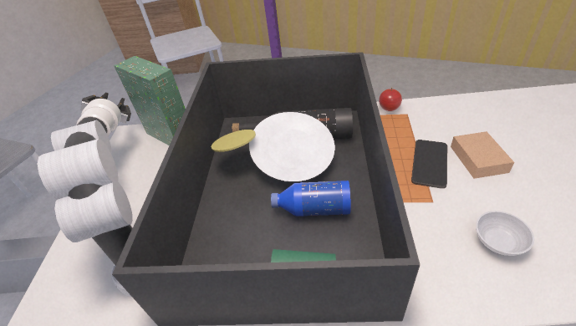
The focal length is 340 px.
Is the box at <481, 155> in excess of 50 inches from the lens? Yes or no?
no
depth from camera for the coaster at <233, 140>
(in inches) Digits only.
30.6
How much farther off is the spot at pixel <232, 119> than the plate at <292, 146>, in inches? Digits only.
7.5
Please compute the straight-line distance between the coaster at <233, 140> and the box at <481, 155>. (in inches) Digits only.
21.8
